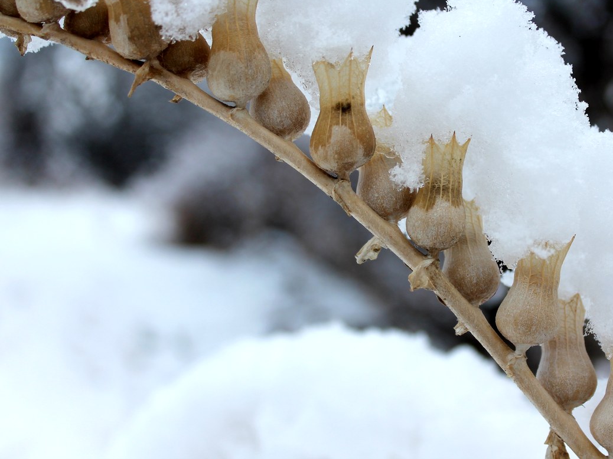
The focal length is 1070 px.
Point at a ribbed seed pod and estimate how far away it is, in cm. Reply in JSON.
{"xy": [238, 50], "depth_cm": 19.0}
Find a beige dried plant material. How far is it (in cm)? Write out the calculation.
Position in the image: (341, 116)
Opposite edges: (340, 177), (351, 52)
Size in the image = sqrt((351 - 340)^2 + (177 - 52)^2) = 125 px
Actual size: about 2.3 cm
Distance = focal length * actual size / size in the image = 1070 * 2.3 / 125 = 19.7 cm
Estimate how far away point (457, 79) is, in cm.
20.6
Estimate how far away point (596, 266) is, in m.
0.222
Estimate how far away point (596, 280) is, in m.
0.223
